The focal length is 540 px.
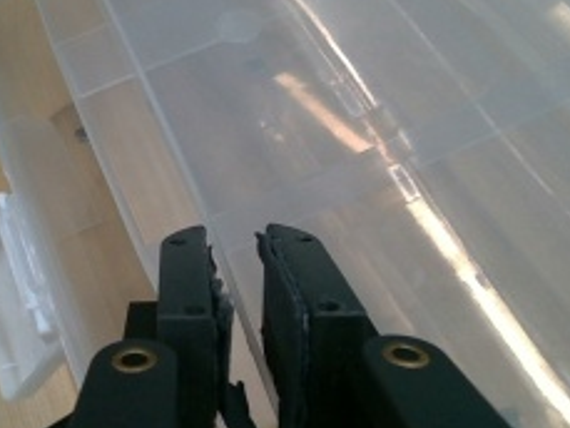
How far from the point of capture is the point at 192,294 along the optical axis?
0.267 feet

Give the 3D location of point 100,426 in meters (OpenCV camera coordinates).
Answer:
(-0.019, 0.023, 0.054)

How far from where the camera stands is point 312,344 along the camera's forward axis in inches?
3.01

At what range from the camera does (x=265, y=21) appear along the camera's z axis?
253mm

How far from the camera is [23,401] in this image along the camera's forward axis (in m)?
0.250

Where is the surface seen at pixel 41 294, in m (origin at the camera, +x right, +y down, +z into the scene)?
(-0.083, 0.028, 0.173)

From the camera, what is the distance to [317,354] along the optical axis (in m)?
0.077

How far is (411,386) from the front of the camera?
65 millimetres

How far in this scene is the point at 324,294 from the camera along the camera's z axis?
0.265 feet

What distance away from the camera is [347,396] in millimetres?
78

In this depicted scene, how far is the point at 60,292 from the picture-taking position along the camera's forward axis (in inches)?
7.05
